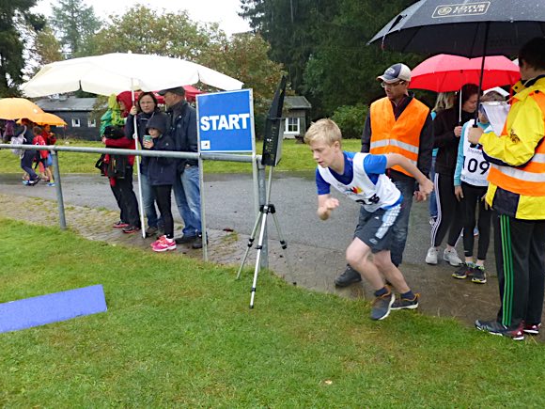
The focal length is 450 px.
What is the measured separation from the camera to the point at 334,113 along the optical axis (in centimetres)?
3828

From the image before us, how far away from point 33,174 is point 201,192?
8.50m

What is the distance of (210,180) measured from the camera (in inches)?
458

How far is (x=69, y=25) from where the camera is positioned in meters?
74.7

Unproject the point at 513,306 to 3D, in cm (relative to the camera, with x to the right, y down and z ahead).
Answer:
(176, 75, 323)

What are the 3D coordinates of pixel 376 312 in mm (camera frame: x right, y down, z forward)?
(821, 853, 3510)

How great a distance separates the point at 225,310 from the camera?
3808 mm

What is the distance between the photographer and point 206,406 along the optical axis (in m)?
2.62

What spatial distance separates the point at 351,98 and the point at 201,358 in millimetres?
38327

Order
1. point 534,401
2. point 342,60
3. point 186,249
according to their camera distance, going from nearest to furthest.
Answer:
point 534,401 → point 186,249 → point 342,60

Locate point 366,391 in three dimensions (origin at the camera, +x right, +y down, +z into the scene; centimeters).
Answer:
(58, 114, 272)

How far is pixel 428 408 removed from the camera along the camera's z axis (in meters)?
2.56

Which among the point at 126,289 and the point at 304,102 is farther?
the point at 304,102

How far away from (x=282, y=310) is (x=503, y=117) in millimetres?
2277

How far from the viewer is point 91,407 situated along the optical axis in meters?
2.63

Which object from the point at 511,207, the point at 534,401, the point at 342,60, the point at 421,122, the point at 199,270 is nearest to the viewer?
the point at 534,401

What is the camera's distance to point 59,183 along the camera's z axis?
6.73m

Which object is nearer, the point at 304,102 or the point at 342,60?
the point at 342,60

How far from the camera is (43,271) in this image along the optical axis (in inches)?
192

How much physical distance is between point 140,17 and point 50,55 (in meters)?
14.0

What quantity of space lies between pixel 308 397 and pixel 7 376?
77.5 inches

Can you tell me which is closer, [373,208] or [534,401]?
[534,401]

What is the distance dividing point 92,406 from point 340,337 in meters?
1.74
